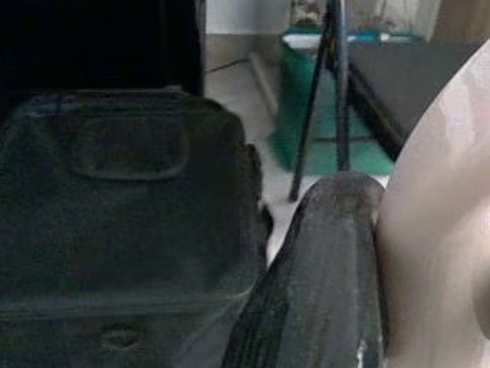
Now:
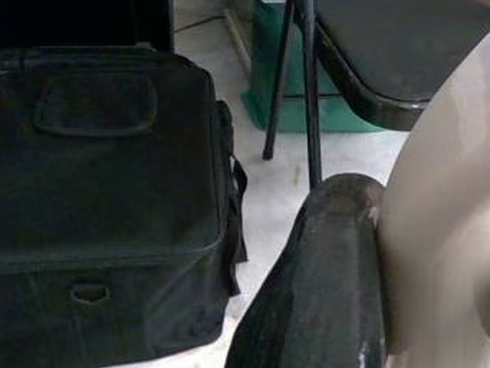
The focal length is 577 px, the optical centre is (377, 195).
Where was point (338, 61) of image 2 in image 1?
[369, 107]
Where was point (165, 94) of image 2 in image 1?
[197, 137]
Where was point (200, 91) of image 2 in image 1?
[230, 134]
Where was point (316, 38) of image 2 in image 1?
[349, 84]
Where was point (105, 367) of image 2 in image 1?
out of view
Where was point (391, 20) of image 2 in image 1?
[421, 66]
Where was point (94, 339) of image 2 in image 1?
out of view
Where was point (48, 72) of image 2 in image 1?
[83, 116]
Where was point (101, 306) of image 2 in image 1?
[130, 352]
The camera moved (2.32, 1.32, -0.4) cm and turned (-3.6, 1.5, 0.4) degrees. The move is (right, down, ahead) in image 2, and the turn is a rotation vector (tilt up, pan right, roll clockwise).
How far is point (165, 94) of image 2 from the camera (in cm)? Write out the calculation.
Match in image 1: (197, 137)
Lens distortion: small
Without the rotation = (197, 137) rotated by (3.6, -1.5, -0.4) degrees = (178, 101)
Shift in x = 178 - 165 = 13 px
Pixels from centre = 178 - 377 = -199 px
Depth = (focal length · move right - pixels from centre · move ahead) / shift = (577 · 2.32 - (-199) · (-0.4)) / 13 = (1338.64 - 79.6) / 13 = 1259.04 / 13 = 96.8 cm
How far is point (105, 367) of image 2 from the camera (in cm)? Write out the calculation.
Match in image 1: out of view, so can't triangulate
Estimated depth ≈ 84.0 cm
